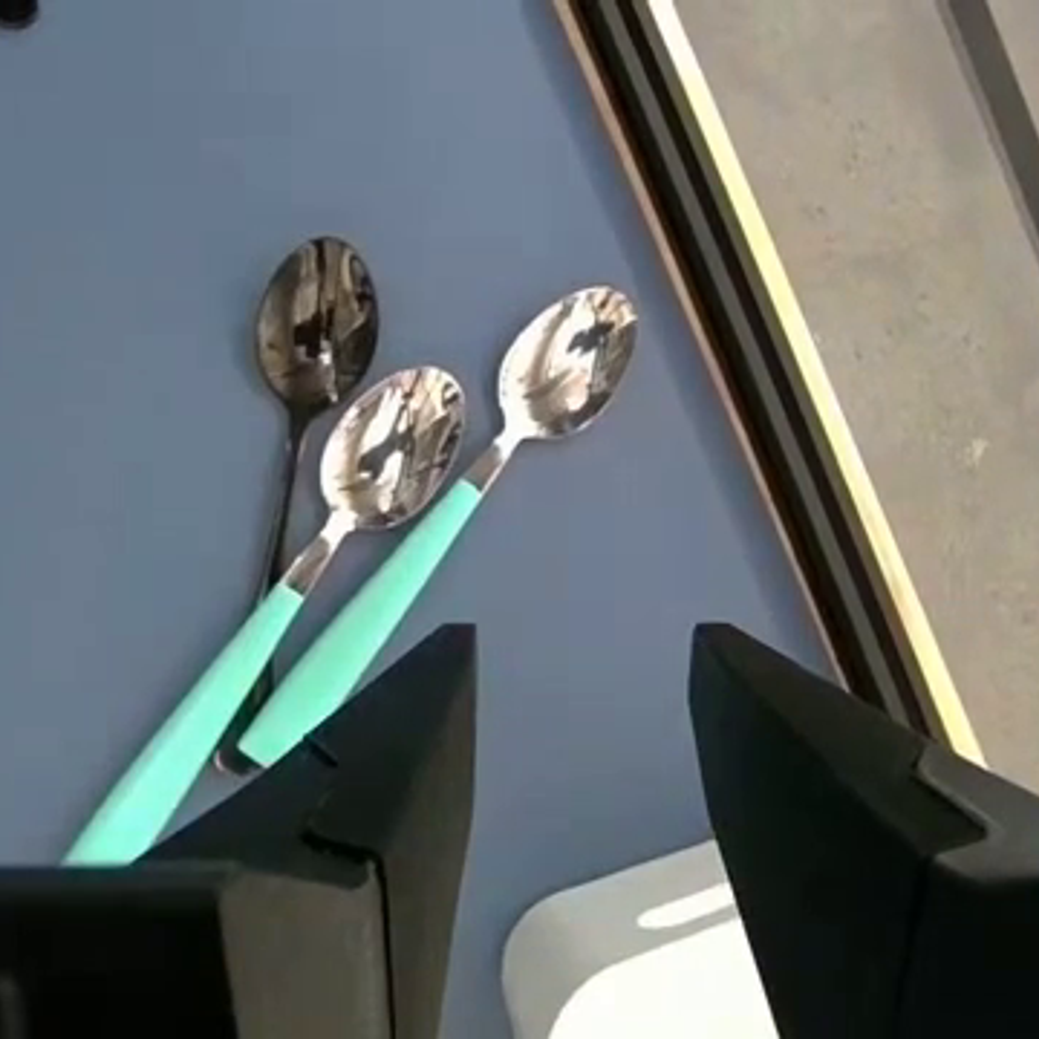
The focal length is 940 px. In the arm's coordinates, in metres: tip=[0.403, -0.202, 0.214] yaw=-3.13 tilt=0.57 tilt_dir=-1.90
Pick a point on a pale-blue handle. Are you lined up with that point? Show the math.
Pale-blue handle: at (333, 665)
Going straight down, the gripper lands at: (416, 685)
Offset right in the image ≈ -0.027 m
Offset up in the image ≈ 0.006 m
Image right, in the arm's axes = (cos(yaw), sin(yaw)) = (cos(-3.13), sin(-3.13)) = (-1.000, -0.012)
Image up, in the arm's axes = (-sin(yaw), cos(yaw)) = (0.012, -1.000)
Move = offset right · image right + offset up · image up = -0.027 · (-1.000, -0.012) + 0.006 · (0.012, -1.000) = (0.027, -0.006) m
Target = tip + move = (0.403, -0.202) + (0.027, -0.006) = (0.430, -0.208) m
Distance to move = √(0.027² + (-0.006)²) = 0.028 m
Lined up (within 0.02 m)? 0.028 ≥ 0.02, so no
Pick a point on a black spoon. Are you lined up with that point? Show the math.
Black spoon: at (321, 316)
Going straight down, the gripper lands at: (416, 685)
Offset right in the image ≈ -0.035 m
Offset up in the image ≈ 0.116 m
Image right, in the arm's axes = (cos(yaw), sin(yaw)) = (cos(-3.13), sin(-3.13)) = (-1.000, -0.012)
Image up, in the arm's axes = (-sin(yaw), cos(yaw)) = (0.012, -1.000)
Move = offset right · image right + offset up · image up = -0.035 · (-1.000, -0.012) + 0.116 · (0.012, -1.000) = (0.036, -0.116) m
Target = tip + move = (0.403, -0.202) + (0.036, -0.116) = (0.439, -0.318) m
Distance to move = √(0.036² + (-0.116)²) = 0.121 m
Lined up (within 0.02 m)? 0.121 ≥ 0.02, so no
